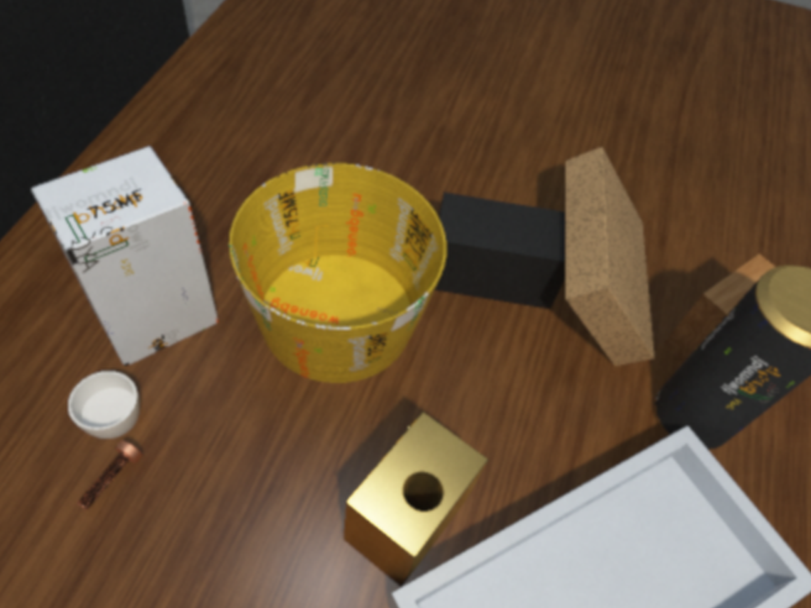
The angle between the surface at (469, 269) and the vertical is 0 deg.
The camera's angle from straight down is 36 deg.
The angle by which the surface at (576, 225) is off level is 40 deg.
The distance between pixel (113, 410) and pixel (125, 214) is 5 inches.
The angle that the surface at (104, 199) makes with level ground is 0 deg.
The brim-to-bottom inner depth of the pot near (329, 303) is 3 inches.
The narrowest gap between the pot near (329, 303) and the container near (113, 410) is 3 inches.
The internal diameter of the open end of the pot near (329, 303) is 5 inches.
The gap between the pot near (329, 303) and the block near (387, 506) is 2 inches.
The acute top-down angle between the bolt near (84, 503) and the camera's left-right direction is 62 deg.
